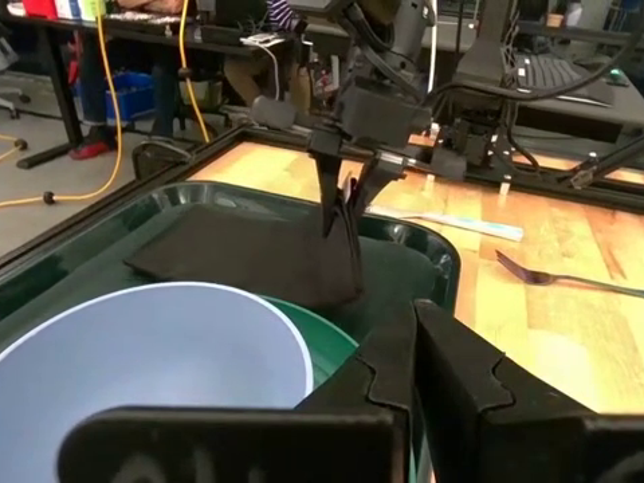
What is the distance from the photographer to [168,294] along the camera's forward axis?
10.82 inches

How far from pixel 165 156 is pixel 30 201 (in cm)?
193.2

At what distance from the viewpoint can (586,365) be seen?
341mm

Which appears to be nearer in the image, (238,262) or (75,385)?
(75,385)

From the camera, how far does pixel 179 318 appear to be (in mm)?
278

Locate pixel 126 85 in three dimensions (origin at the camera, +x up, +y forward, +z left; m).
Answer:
(0.961, 2.779, 1.193)

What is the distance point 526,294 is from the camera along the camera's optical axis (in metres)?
0.42

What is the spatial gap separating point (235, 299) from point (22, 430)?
11.7 centimetres

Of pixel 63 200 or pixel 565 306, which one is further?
pixel 63 200

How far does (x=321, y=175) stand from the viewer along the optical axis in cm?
37.5

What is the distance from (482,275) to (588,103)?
2.103 ft

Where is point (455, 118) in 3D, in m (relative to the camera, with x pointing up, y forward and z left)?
(0.183, 0.634, -0.200)

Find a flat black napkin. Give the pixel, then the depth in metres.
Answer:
(248, 251), 0.450 metres

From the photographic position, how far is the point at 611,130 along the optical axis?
80.7 centimetres

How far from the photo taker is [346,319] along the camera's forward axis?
0.37m

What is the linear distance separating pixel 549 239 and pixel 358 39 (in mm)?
352

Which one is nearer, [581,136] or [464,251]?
[464,251]

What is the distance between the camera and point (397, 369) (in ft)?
0.22
